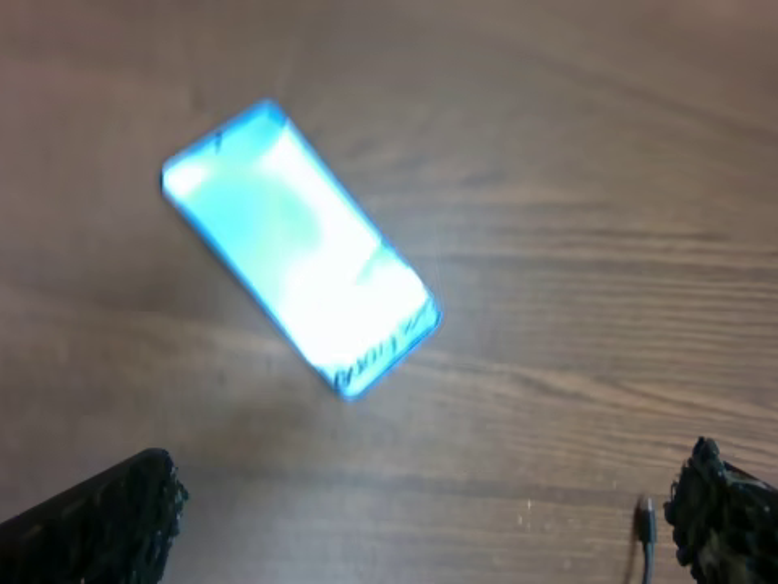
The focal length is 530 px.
Prompt: How far is the phone at pixel (252,187) beyond where the jaws currently end, along the gripper axis, in millimeters? Return JSON.
Response: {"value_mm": 209}

Prompt: What lateral offset do the fingertips have to make up to be aligned with the phone at pixel (252,187), in millimeters? Return JSON. Positive means right.
Response: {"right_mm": -99}

